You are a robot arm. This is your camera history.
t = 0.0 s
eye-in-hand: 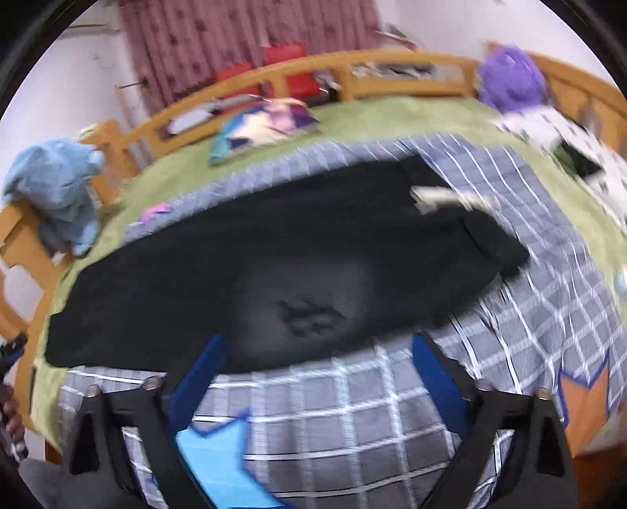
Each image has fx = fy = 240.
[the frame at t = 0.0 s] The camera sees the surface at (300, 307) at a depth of 250 mm.
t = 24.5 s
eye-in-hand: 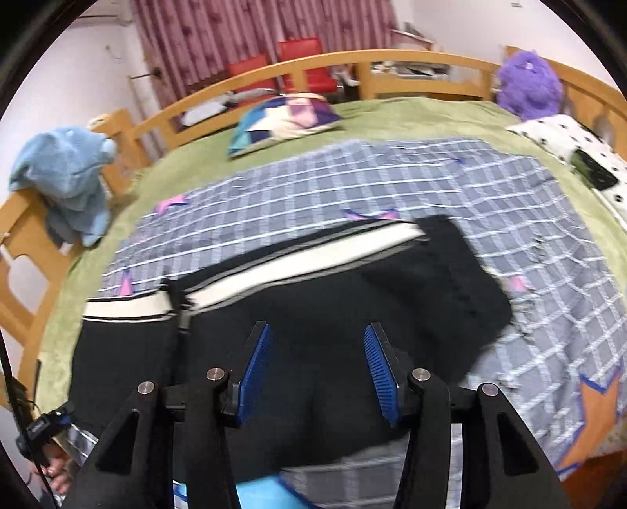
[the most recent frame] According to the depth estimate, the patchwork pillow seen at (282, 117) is 628 mm from the camera.
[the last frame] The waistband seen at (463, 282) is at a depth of 223 mm.
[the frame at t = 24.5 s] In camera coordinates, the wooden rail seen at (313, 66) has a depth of 709 mm.
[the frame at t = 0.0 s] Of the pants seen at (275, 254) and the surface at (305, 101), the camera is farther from the surface at (305, 101).
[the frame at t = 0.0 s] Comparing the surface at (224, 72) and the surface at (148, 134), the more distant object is the surface at (224, 72).
